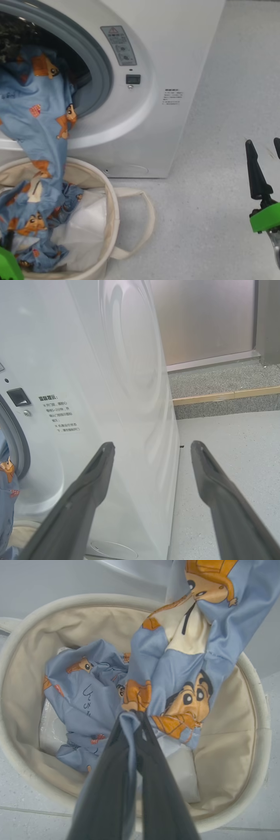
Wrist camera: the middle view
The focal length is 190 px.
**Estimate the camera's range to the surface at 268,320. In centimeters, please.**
I'd estimate 83.5 centimeters.

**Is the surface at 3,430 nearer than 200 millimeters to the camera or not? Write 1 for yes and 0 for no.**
0

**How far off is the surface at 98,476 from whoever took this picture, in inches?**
The depth is 3.3 inches.

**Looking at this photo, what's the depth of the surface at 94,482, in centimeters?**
About 8.0 centimeters.

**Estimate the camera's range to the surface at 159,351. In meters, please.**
0.525 meters or so.

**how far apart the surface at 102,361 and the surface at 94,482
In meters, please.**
roughly 0.183 meters

